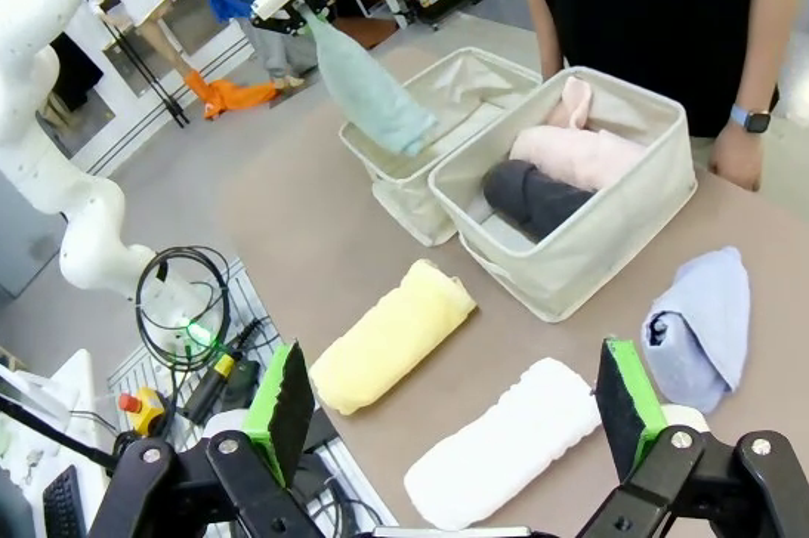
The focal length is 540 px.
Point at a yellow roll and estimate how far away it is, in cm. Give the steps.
Position in the image: (392, 333)
Opposite edges: (364, 314), (416, 366)
Span in pixels = sqrt((416 - 364)^2 + (366 - 314)^2) = 74 px
Real span: about 9.1 cm
Depth = focal length * real span / span in pixels = 540 * 9.1 / 74 = 66.4 cm
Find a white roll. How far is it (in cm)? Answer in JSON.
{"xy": [502, 441], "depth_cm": 49.2}
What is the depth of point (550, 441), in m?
0.48
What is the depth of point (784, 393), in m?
0.46
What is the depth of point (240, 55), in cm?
415.8
